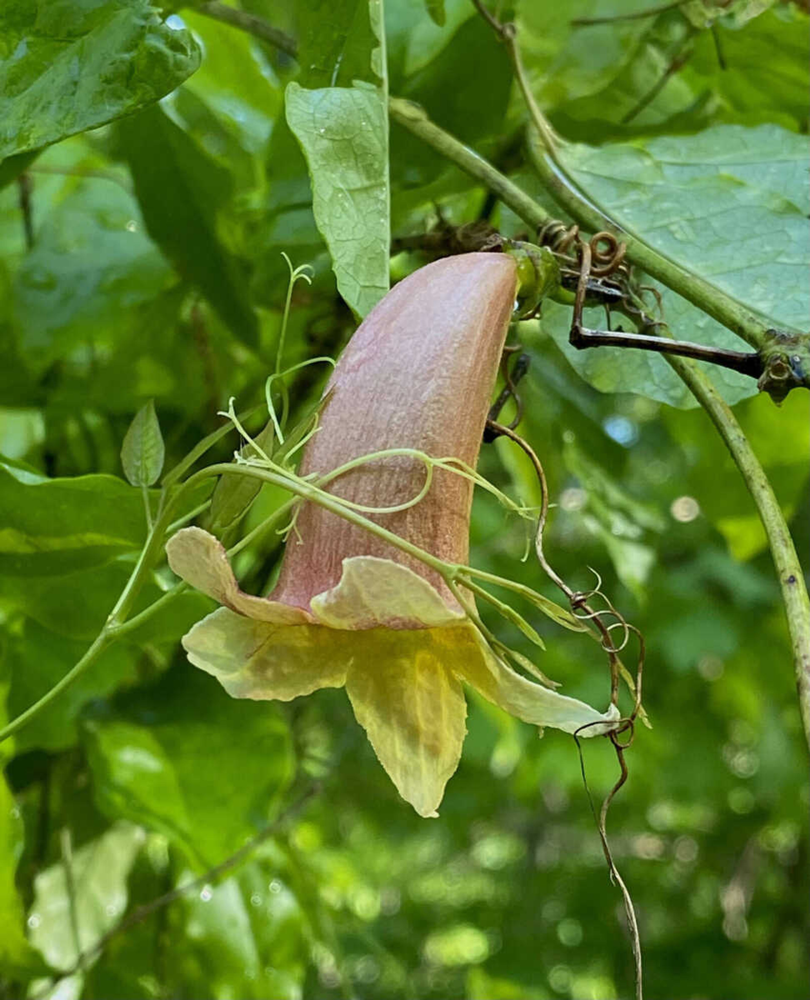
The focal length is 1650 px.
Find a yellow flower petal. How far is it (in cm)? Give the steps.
Location: (411, 707)
Opposite edges: (391, 629), (433, 815)
Apparent size = sqrt((433 - 391)^2 + (815 - 629)^2) = 191 px
True size ≈ 1.7 cm
Depth = focal length * true size / apparent size = 1650 * 1.7 / 191 = 14.7 cm
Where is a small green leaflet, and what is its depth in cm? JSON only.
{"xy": [143, 448], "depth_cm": 16.7}
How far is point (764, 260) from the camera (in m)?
0.185
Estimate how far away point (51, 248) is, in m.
0.239
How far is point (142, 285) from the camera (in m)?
0.236
